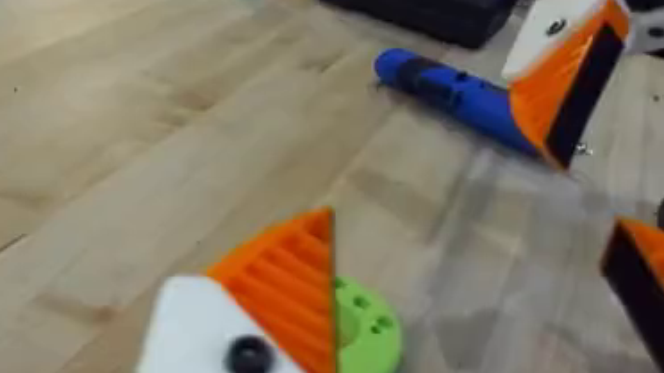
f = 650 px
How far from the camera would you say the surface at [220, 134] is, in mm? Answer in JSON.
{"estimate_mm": 549}
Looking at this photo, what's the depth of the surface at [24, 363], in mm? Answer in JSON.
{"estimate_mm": 332}
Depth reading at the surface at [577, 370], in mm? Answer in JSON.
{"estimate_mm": 397}
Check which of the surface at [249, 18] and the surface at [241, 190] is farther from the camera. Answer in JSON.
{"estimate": "surface at [249, 18]"}
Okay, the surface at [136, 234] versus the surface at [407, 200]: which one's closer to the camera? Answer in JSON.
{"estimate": "surface at [136, 234]"}
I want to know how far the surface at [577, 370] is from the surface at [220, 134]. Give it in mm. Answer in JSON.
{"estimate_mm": 327}
